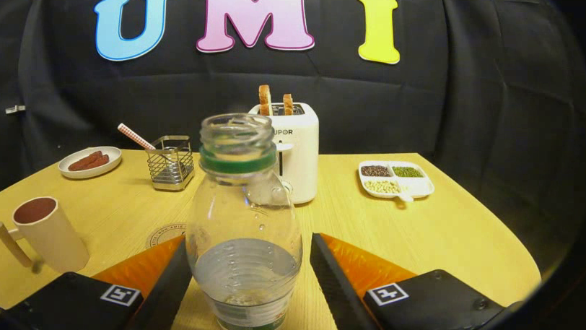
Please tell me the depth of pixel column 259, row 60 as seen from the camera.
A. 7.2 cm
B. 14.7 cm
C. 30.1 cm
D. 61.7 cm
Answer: D. 61.7 cm
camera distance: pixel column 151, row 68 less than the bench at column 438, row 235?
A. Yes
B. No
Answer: B. No
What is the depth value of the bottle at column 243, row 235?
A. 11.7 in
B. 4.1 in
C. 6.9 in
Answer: B. 4.1 in
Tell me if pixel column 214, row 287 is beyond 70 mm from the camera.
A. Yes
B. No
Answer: A. Yes
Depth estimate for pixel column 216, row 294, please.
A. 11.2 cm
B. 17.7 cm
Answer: A. 11.2 cm
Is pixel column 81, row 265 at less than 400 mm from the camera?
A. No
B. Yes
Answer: B. Yes
